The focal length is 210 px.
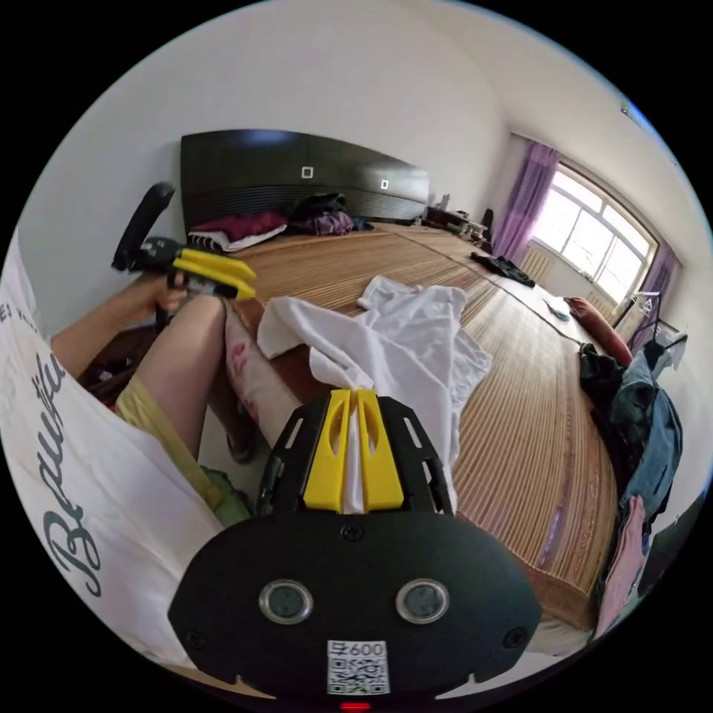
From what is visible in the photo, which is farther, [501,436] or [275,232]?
[275,232]

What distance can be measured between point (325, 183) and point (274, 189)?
0.423 m

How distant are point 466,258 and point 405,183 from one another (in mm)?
1246

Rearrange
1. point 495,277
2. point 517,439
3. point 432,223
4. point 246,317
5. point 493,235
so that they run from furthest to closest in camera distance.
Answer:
1. point 493,235
2. point 432,223
3. point 495,277
4. point 246,317
5. point 517,439

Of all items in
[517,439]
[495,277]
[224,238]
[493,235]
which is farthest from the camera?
[493,235]

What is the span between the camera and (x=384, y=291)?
26.62 inches

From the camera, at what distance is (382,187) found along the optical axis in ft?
5.109

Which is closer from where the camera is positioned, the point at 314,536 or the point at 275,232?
the point at 314,536

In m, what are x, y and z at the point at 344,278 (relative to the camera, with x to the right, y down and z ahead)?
(-0.044, -0.303, 0.705)

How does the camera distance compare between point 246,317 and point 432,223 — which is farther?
point 432,223

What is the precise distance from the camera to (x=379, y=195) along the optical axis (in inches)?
63.14

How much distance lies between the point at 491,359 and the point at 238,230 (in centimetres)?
110.4

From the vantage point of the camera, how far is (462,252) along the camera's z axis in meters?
1.403

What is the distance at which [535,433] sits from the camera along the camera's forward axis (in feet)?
1.290

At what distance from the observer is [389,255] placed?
3.138ft

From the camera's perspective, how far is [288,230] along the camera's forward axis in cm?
101.4

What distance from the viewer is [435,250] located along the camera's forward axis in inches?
47.47

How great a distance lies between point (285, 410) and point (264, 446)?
749mm

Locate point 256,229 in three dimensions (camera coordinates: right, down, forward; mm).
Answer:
(-465, -629, 791)

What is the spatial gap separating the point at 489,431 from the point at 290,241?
1.116 metres

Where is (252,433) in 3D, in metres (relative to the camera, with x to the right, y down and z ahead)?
(-0.504, 0.332, 0.916)

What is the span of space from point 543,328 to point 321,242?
1.219m

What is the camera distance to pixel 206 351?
464 millimetres
